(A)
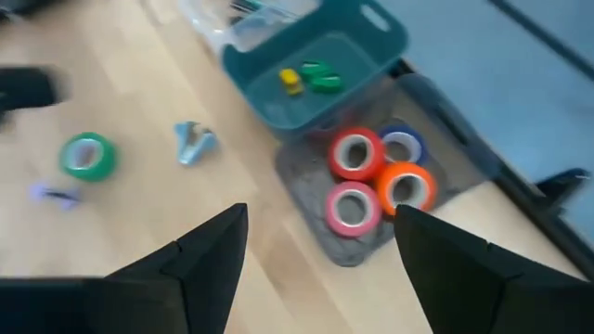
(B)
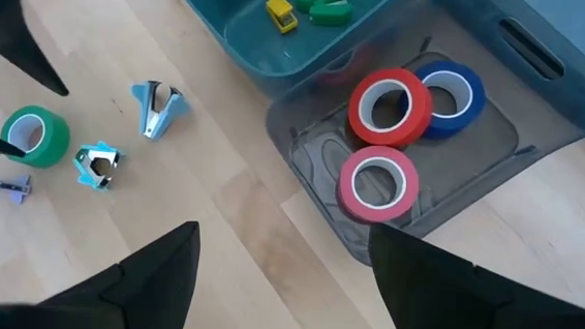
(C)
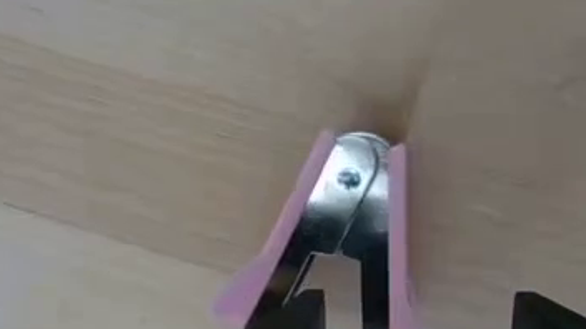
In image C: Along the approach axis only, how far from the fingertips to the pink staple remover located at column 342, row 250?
about 1.7 cm

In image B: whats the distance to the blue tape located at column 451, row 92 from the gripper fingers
about 26.1 cm

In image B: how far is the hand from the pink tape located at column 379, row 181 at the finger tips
about 21.4 cm

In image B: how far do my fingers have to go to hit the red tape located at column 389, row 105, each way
10.8 cm right, then 1.2 cm up, then 21.1 cm forward

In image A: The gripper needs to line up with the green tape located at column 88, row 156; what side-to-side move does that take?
28.5 cm left

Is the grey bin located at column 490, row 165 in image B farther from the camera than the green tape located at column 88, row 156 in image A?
nope

